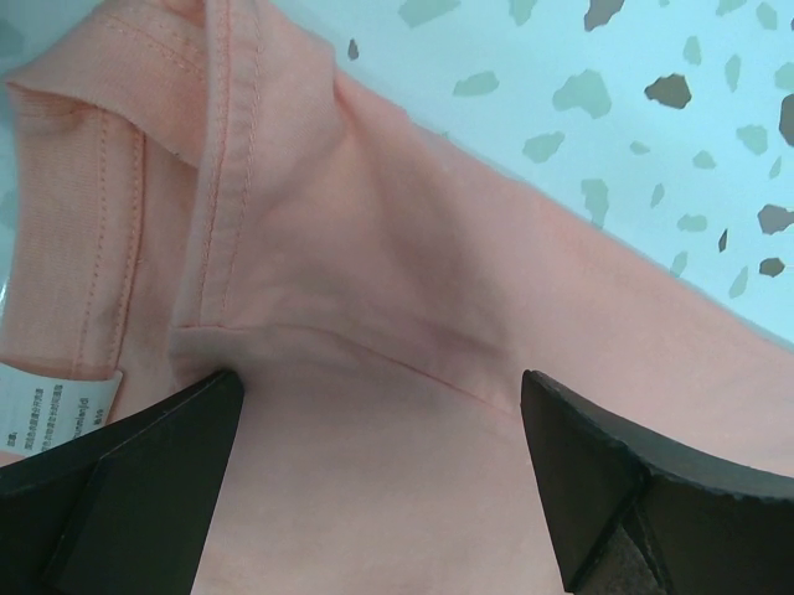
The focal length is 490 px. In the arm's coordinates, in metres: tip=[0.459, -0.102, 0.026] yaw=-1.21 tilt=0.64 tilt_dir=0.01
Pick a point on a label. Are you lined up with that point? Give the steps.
Label: at (45, 412)
Spot straight below the gripper: (371, 368)
Offset right in the picture: about -0.089 m
Offset up in the picture: about 0.000 m
Picture right, in the arm's axes = (cos(yaw), sin(yaw)) = (cos(-1.21), sin(-1.21)) = (0.353, -0.936)
Picture up, in the arm's axes = (-sin(yaw), cos(yaw)) = (0.936, 0.353)
Move = offset right * picture right + offset up * picture up = -0.089 * (0.353, -0.936) + 0.000 * (0.936, 0.353) = (-0.031, 0.083) m
New position = tip + move = (0.459, -0.102) + (-0.031, 0.083) = (0.428, -0.019) m
Length of the move = sqrt((-0.031)^2 + 0.083^2) = 0.089 m
Lined up (within 0.02 m)? 0.089 >= 0.02, so no
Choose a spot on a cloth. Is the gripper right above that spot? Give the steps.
Cloth: at (232, 210)
Spot straight below the gripper: (371, 368)
Offset right in the picture: about -0.038 m
Offset up in the picture: about 0.052 m
Picture right, in the arm's axes = (cos(yaw), sin(yaw)) = (cos(-1.21), sin(-1.21)) = (0.353, -0.936)
Picture up, in the arm's axes = (-sin(yaw), cos(yaw)) = (0.936, 0.353)
Move = offset right * picture right + offset up * picture up = -0.038 * (0.353, -0.936) + 0.052 * (0.936, 0.353) = (0.035, 0.054) m
New position = tip + move = (0.459, -0.102) + (0.035, 0.054) = (0.494, -0.048) m
Length of the move = sqrt(0.035^2 + 0.054^2) = 0.064 m
Lined up (within 0.02 m)? 0.064 >= 0.02, so no
